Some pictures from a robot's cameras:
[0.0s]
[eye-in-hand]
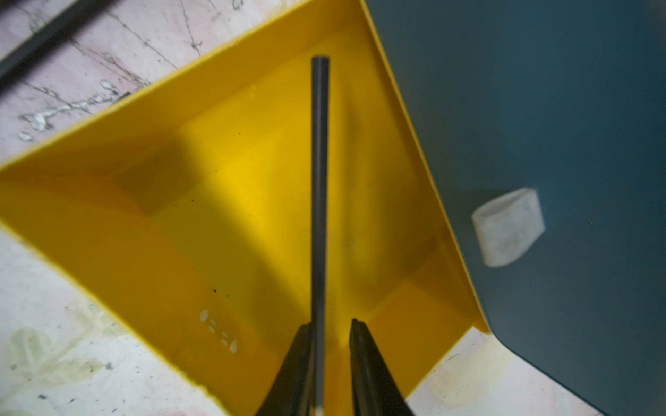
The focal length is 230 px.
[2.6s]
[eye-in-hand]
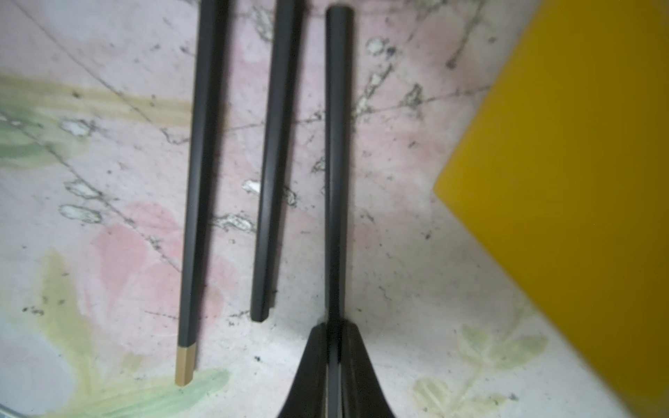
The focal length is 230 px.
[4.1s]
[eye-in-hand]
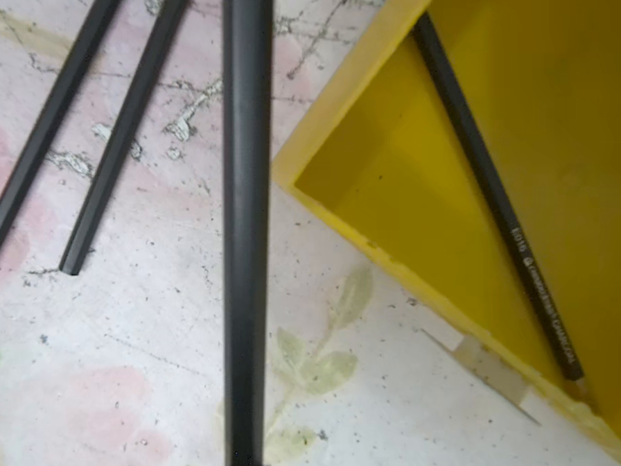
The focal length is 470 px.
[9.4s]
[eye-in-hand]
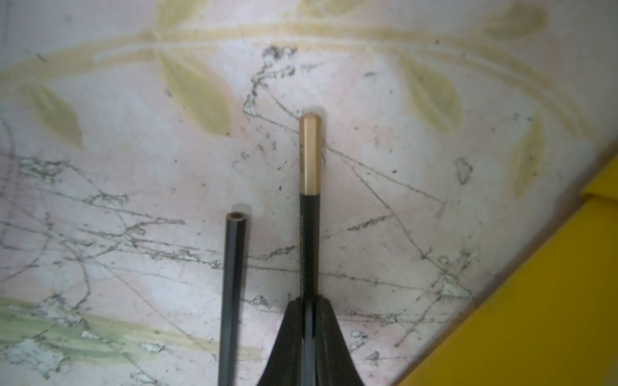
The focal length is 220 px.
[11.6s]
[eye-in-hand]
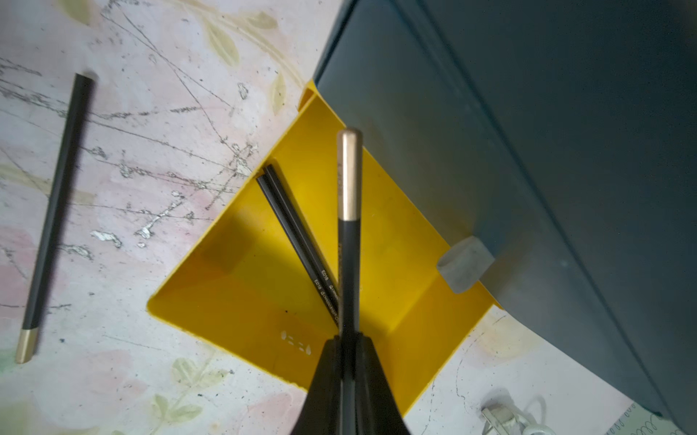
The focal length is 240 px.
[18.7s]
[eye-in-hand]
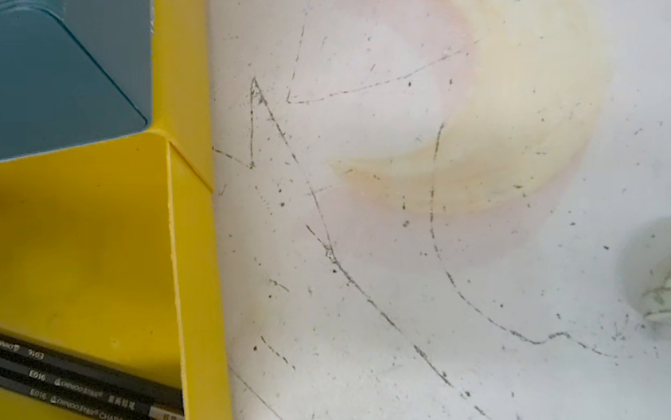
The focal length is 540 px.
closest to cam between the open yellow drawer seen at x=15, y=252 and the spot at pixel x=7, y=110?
spot at pixel x=7, y=110
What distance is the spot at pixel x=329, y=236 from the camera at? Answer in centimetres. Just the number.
26.3
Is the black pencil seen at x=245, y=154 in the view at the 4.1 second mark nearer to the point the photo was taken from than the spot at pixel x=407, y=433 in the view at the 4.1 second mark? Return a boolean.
True
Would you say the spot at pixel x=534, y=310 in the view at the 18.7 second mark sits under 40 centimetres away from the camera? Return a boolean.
True
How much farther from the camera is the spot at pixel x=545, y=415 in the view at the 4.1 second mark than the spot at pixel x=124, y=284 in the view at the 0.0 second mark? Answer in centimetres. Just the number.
13.0
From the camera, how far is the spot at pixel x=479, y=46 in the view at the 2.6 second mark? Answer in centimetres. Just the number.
6.3
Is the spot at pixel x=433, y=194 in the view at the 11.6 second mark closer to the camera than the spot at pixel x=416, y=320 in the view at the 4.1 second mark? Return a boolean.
True
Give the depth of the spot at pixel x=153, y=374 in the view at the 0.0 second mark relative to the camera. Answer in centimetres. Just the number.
14.2
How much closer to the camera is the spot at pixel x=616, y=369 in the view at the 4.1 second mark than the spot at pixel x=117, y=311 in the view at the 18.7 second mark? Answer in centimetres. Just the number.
4.6
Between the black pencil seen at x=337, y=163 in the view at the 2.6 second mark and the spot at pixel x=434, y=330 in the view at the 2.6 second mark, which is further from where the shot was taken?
spot at pixel x=434, y=330 in the view at the 2.6 second mark
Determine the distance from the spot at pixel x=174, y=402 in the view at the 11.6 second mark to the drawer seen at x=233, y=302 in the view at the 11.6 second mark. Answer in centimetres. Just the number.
11.1
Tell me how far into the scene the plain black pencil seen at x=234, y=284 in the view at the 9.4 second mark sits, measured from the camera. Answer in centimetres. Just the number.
8.9
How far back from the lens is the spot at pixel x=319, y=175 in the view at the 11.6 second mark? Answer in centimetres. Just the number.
18.9
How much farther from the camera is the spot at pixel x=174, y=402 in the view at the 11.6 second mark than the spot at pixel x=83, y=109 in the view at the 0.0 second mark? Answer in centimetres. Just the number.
8.1
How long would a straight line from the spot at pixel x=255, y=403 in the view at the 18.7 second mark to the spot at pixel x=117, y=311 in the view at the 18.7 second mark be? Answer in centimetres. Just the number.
8.2
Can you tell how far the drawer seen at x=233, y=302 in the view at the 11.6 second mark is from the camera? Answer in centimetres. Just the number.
16.6
